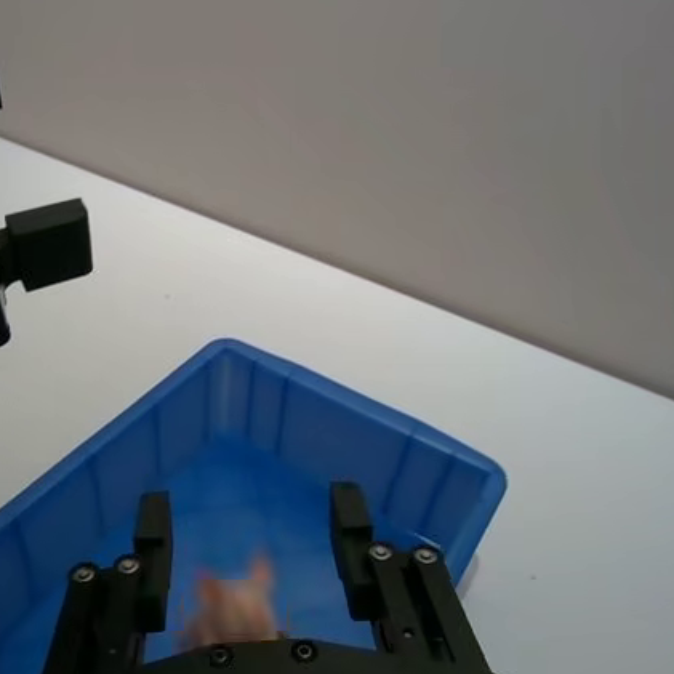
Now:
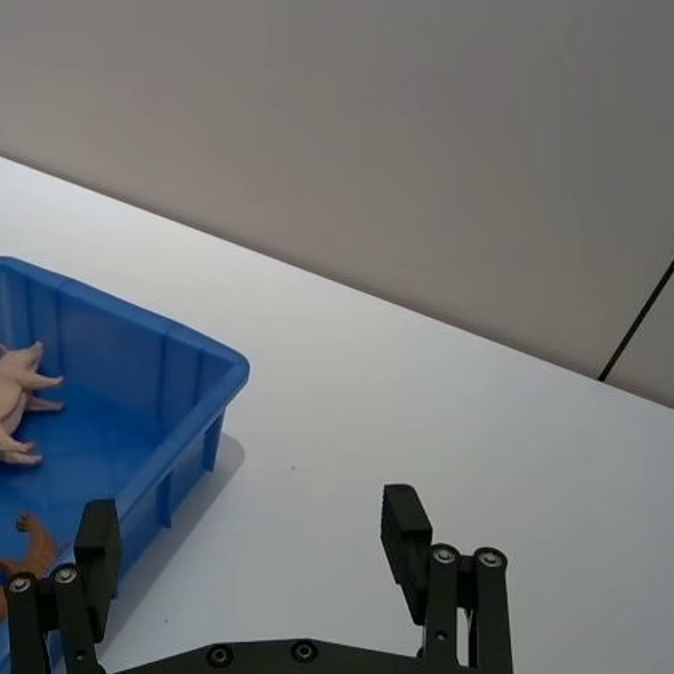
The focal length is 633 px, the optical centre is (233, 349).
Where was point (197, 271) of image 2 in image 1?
[393, 337]
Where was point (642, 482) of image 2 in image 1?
out of view
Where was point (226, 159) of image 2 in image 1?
[424, 218]
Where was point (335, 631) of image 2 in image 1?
out of view
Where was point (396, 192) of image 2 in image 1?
[627, 261]
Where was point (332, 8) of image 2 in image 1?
[568, 66]
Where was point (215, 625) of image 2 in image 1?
out of view
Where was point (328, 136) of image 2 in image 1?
[549, 199]
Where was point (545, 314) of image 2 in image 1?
out of view
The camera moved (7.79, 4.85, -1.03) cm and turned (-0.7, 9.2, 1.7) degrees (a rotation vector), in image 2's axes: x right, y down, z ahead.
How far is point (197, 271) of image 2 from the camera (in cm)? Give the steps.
Same point in image 1: (393, 337)
Lens distortion: small
Corrected for the turn = (393, 337) rotated by (0.7, -9.2, -1.7) degrees = (288, 327)
Disparity in x = 288 - 197 = 91 px
Pixels from centre = 288 - 233 = 55 px
Depth = (focal length · move right - pixels from centre · move ahead) / disparity = (633 · 7.79 - 55 · (-1.03)) / 91 = (4931.07 - (-56.65)) / 91 = 4987.72 / 91 = 54.8 cm
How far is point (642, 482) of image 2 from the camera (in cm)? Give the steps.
Same point in image 1: out of view, so can't triangulate
Depth ≈ 41.1 cm
